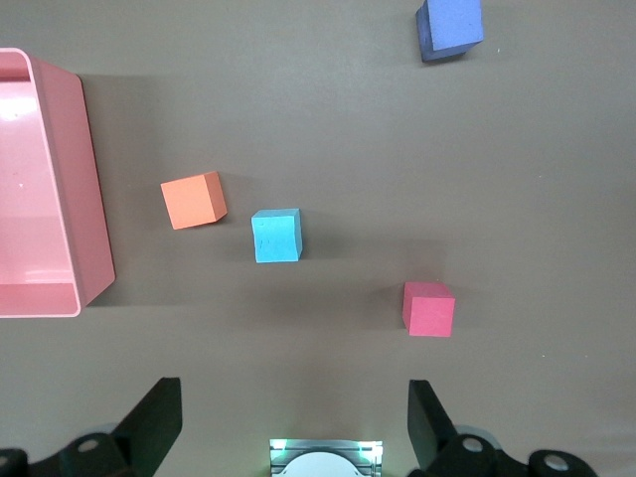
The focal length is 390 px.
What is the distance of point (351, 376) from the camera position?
24.85 inches

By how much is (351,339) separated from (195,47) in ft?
1.567

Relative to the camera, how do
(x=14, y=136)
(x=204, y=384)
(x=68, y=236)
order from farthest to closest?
(x=204, y=384) > (x=14, y=136) > (x=68, y=236)

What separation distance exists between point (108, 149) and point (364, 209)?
375 millimetres

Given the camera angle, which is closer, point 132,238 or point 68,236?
point 68,236

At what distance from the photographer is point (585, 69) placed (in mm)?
500

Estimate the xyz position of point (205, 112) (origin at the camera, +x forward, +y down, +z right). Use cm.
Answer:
(52.8, -17.9, -15.9)

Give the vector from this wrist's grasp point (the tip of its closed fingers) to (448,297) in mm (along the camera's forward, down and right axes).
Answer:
(361, 13, 185)

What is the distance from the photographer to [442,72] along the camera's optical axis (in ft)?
1.660

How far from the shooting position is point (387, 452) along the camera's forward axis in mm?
670

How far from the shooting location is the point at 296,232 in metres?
0.519

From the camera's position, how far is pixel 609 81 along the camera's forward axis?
1.650 feet

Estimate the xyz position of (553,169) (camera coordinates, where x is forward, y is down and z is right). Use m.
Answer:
(0.535, -0.103, 0.324)

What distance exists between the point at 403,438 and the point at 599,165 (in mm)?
525

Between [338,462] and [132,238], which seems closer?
[132,238]

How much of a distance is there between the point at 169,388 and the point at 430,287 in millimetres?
478

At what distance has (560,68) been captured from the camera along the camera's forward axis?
0.500 m

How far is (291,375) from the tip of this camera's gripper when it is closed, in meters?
0.496

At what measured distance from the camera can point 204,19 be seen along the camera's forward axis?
0.497 metres

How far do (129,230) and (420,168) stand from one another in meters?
0.437

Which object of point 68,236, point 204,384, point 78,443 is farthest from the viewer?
point 204,384

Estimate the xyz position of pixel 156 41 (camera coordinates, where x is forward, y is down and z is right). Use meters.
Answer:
(0.505, -0.267, -0.218)

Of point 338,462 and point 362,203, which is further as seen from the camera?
point 338,462

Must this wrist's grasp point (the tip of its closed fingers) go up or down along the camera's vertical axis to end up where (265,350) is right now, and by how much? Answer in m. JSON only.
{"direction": "down", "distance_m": 0.112}

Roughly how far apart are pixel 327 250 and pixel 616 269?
1.423 feet

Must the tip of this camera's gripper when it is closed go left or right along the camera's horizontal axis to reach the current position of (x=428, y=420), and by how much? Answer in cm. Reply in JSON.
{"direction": "right", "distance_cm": 4.4}

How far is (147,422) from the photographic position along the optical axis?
12.0cm
